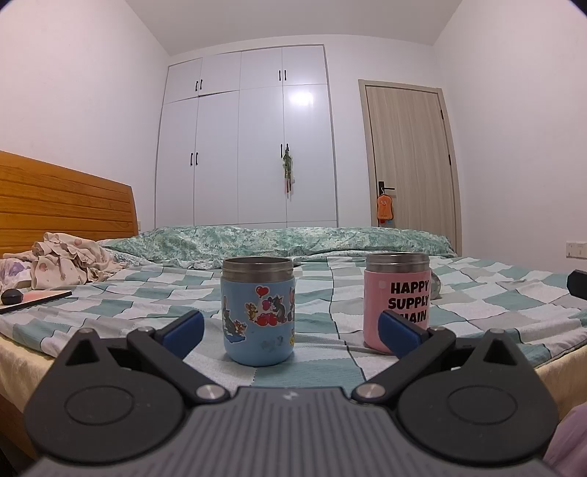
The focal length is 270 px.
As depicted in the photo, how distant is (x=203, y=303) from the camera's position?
1.790 feet

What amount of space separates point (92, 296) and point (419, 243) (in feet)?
4.159

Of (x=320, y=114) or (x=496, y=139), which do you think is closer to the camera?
(x=496, y=139)

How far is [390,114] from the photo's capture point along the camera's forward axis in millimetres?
2341

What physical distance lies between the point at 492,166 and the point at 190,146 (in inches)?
109.42

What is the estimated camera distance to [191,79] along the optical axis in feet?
7.977

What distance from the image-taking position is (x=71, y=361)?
0.063 metres

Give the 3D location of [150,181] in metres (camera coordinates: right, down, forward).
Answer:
(-1.385, -0.637, 2.390)

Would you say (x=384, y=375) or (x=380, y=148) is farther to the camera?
(x=380, y=148)

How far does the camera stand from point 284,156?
2.360 meters

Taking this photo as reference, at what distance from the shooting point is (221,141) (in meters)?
2.426

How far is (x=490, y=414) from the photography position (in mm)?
42

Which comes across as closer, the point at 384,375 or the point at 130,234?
the point at 384,375

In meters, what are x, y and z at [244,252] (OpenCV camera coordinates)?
(-0.215, 0.031, 1.224)

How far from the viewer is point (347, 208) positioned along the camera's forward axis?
238.0cm

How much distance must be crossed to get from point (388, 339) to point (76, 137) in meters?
2.077

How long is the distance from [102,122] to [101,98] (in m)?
0.201

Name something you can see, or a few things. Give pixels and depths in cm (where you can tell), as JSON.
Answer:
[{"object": "green-patterned quilt", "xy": [278, 240], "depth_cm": 125.8}, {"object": "orange-brown slatted wooden headboard", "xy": [55, 198]}]
